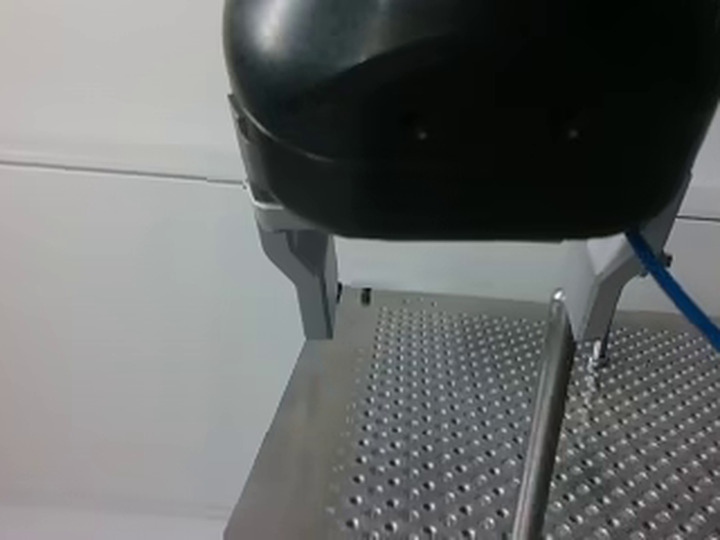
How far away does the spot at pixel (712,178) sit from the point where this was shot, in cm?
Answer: ~124.5 cm
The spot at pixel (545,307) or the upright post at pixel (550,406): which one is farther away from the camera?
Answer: the spot at pixel (545,307)
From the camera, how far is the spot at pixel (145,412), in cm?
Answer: ~133.2 cm
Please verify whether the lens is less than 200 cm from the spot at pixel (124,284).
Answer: yes
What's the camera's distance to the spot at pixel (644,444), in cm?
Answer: ~44.6 cm
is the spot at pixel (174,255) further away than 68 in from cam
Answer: no
